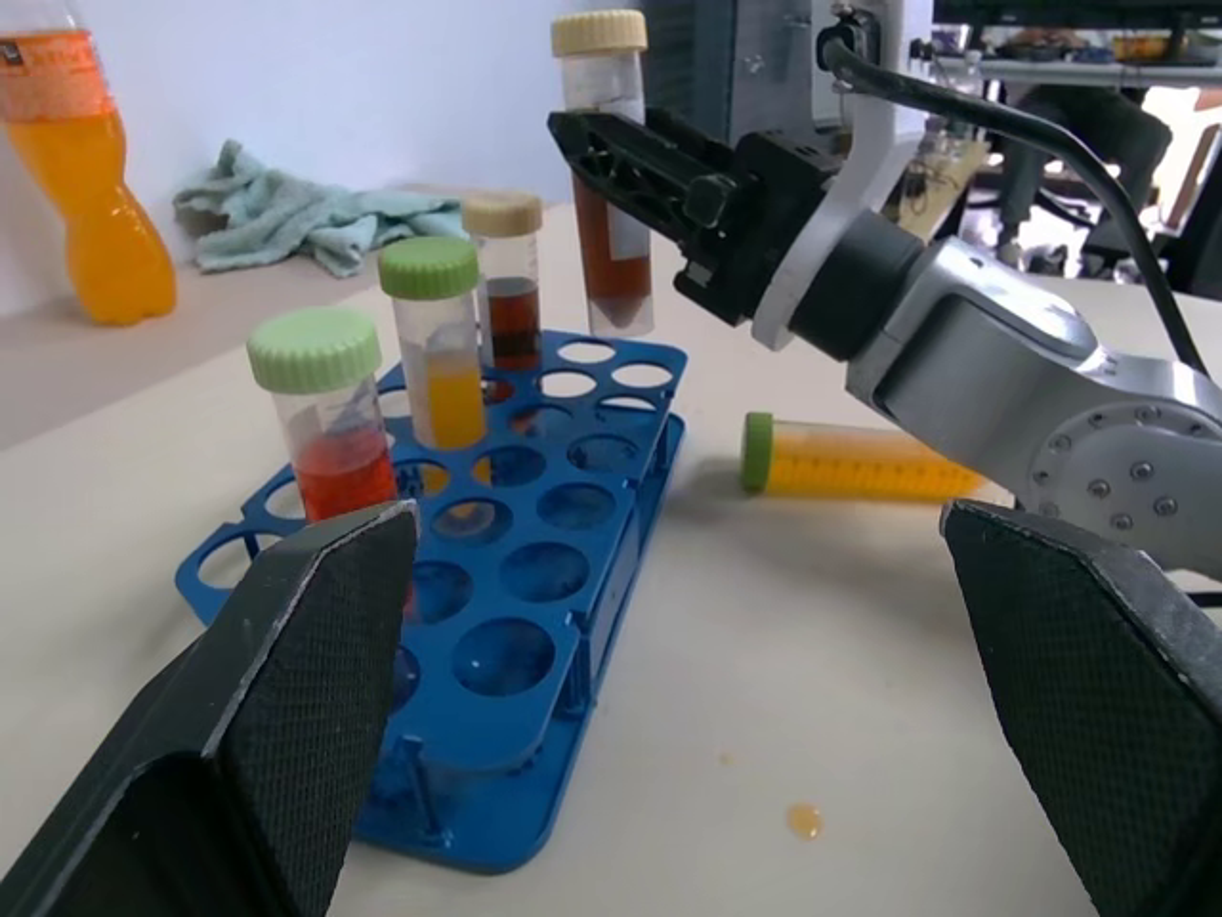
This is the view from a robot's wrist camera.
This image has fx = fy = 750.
The estimated width of the green cap located at <308, 352> is 3.2 centimeters.
The camera is separated from the green cap located at <308, 352> by 19.2 centimeters.
